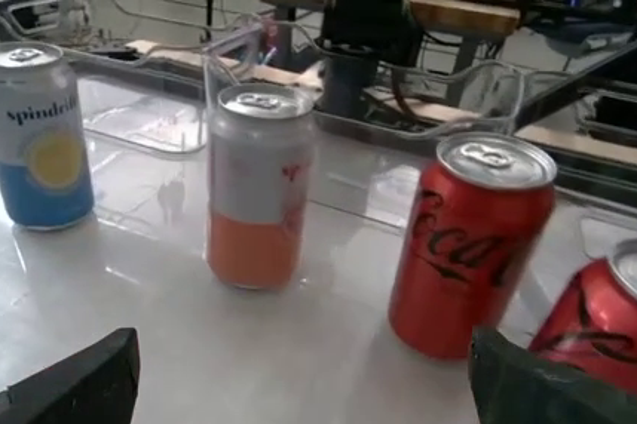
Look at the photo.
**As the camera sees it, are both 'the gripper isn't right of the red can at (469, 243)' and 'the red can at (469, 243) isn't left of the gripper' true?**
yes

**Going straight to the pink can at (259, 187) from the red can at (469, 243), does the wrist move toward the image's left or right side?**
left

